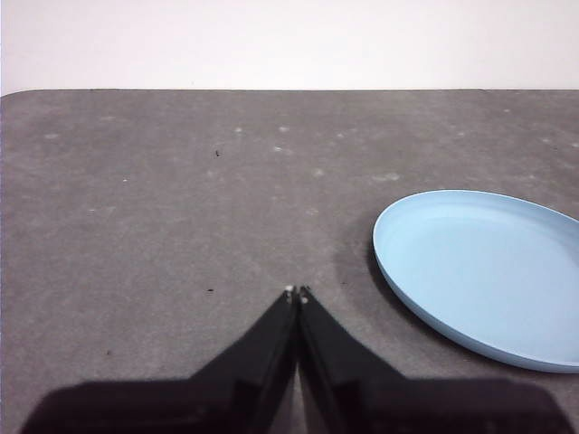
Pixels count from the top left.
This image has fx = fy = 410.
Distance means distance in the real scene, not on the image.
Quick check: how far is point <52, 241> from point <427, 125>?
523 mm
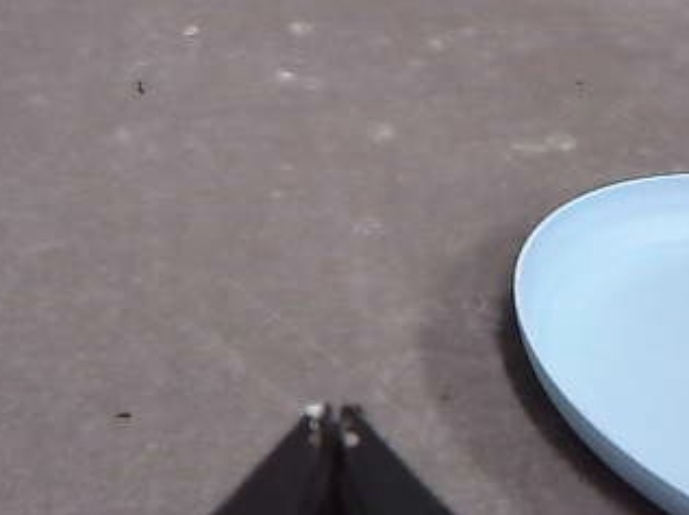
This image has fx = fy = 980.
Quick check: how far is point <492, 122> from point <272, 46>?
145 mm
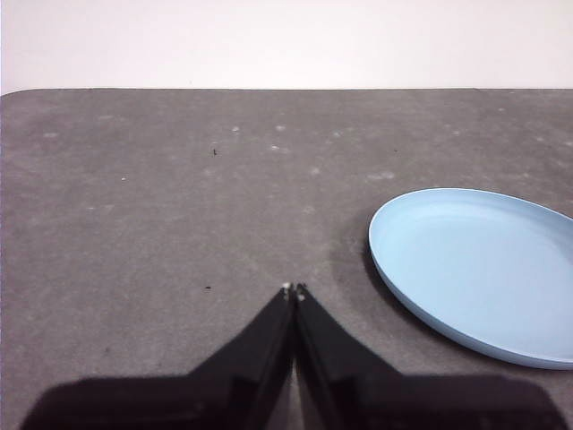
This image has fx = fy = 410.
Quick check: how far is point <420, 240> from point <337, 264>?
82 mm
